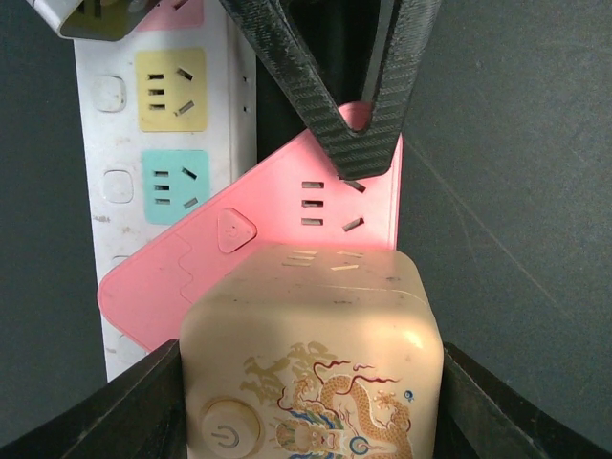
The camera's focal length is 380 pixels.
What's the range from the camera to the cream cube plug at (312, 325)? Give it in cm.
around 7.5 cm
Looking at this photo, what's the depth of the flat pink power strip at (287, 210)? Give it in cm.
around 13.0 cm
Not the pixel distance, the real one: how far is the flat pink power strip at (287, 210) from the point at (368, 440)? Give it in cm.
around 7.6 cm
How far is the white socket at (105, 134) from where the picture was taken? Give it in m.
around 0.169 m
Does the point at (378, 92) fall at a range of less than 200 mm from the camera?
yep
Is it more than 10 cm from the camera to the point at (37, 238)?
yep
